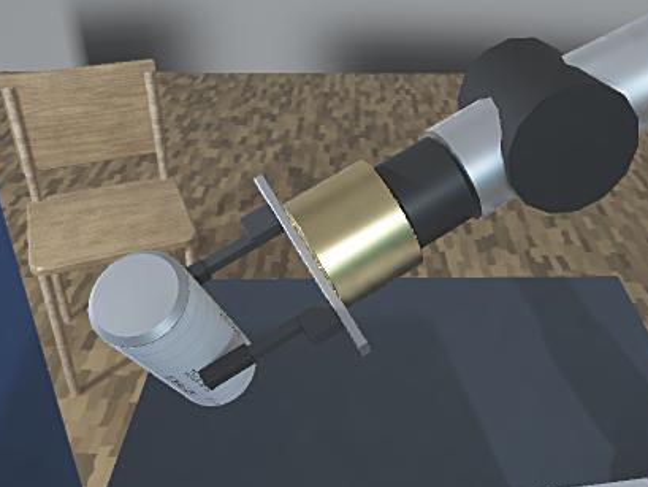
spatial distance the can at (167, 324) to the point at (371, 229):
12.1 cm
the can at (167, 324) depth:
36.9 cm
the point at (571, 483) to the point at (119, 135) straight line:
186.7 cm
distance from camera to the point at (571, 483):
71.6 cm
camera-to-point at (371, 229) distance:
40.8 cm
